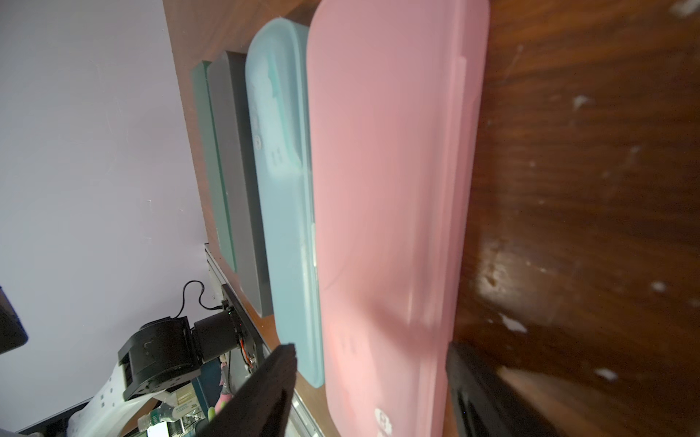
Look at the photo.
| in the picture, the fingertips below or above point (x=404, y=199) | below |
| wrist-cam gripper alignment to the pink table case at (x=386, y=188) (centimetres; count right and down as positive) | [0.8, -5.8] |
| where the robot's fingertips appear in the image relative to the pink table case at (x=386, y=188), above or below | below |
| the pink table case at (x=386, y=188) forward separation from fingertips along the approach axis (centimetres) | 2.1 |
